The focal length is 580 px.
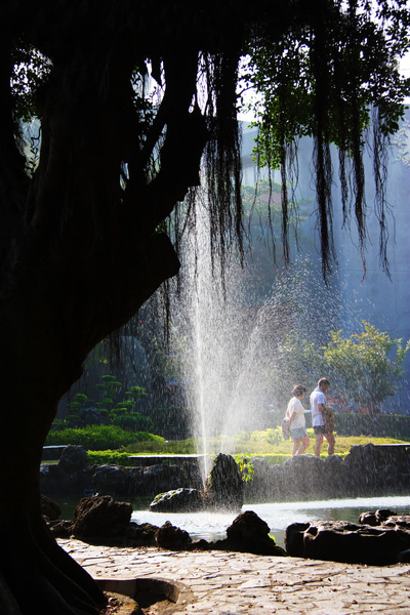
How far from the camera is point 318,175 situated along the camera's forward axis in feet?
12.2

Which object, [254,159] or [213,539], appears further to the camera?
[213,539]

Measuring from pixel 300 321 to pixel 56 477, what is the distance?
23.6 metres

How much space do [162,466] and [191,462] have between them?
27.3 inches

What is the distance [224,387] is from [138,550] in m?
16.2

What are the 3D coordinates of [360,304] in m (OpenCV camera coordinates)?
(10.74, -0.18, 39.97)

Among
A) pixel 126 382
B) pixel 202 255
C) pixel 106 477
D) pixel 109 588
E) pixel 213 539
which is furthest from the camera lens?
pixel 126 382

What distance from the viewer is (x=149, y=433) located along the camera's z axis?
22906 mm

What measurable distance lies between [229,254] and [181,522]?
652cm

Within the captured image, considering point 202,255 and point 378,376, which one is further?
point 378,376

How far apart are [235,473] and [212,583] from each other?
572 cm

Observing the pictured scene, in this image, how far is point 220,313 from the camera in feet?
81.7

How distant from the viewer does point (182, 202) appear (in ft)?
15.5

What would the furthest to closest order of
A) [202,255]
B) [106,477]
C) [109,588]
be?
[202,255]
[106,477]
[109,588]

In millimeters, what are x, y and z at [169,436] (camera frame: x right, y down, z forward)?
(-1521, 5533, 24859)

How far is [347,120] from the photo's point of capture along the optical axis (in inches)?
186

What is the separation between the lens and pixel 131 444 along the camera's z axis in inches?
763

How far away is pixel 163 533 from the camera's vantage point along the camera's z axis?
22.4ft

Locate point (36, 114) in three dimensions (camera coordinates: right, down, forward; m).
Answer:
(-1.59, -1.82, 5.45)

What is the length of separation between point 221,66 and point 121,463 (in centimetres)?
1316

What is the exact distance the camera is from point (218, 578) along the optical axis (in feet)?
16.0

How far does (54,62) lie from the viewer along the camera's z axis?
355cm
